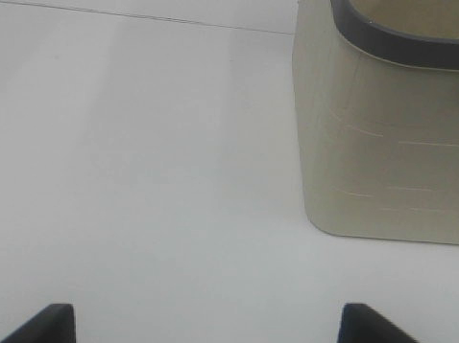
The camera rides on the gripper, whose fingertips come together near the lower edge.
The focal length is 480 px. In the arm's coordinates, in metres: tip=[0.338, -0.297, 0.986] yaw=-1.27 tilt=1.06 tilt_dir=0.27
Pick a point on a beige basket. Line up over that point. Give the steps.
Beige basket: at (398, 144)
Going straight down, the gripper lands: below the picture
Error right in the picture ≈ 0.145 m
Error up in the picture ≈ 0.198 m
Picture right, in the arm's axes = (cos(yaw), sin(yaw)) = (cos(-1.27), sin(-1.27)) = (0.296, -0.955)
Picture up, in the arm's axes = (-sin(yaw), cos(yaw)) = (0.955, 0.296)
Move = error right × picture right + error up × picture up = 0.145 × (0.296, -0.955) + 0.198 × (0.955, 0.296) = (0.232, -0.080) m
Target = tip + move = (0.338, -0.297) + (0.232, -0.080) = (0.570, -0.377) m
Length of the move = √(0.232² + (-0.080)²) = 0.245 m
Already lined up (within 0.02 m)? 0.245 ≥ 0.02, so no
